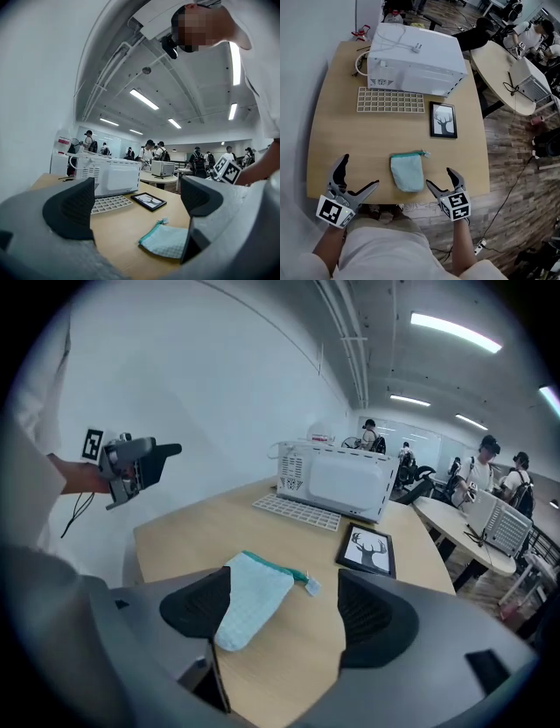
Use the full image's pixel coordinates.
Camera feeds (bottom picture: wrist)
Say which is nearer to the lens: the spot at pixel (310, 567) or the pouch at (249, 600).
Of the spot at pixel (310, 567) and the pouch at (249, 600), the one in front from the camera's view is the pouch at (249, 600).

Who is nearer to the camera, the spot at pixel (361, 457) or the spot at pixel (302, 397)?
Between the spot at pixel (361, 457) and the spot at pixel (302, 397), the one that comes first in depth is the spot at pixel (361, 457).

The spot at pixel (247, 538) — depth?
The picture puts the spot at pixel (247, 538) at a depth of 37.2 centimetres.

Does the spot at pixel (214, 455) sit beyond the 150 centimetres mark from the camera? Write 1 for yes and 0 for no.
0

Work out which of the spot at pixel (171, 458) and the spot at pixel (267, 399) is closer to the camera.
Of the spot at pixel (171, 458) and the spot at pixel (267, 399), the shallower in depth is the spot at pixel (171, 458).

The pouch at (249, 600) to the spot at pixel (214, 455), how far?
distance from the pouch at (249, 600) to the spot at pixel (214, 455) is roughly 77.0 centimetres

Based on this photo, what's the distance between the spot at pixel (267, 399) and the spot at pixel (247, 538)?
Going straight from the spot at pixel (267, 399) to the spot at pixel (247, 538) covers 109.0 centimetres.

